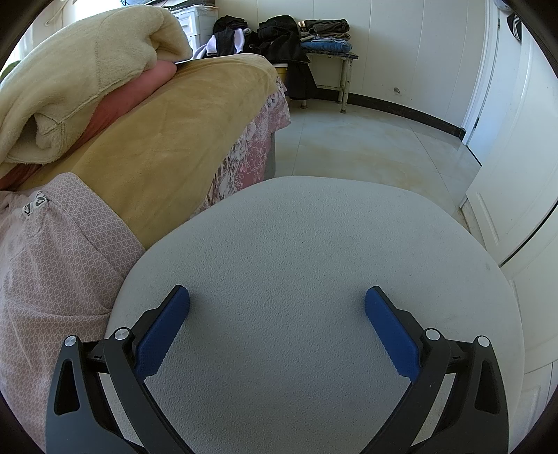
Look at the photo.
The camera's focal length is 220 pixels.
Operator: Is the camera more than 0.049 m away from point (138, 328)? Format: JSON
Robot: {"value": true}
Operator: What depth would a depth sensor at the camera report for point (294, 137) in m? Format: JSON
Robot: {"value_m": 1.024}
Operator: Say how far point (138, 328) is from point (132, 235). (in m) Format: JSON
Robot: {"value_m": 0.098}
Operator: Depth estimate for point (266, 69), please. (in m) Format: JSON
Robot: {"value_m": 0.410}
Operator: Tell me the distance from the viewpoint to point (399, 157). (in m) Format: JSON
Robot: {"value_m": 0.947}
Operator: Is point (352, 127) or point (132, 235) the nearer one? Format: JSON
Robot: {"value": "point (132, 235)"}
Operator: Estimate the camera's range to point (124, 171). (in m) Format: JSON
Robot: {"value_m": 0.147}
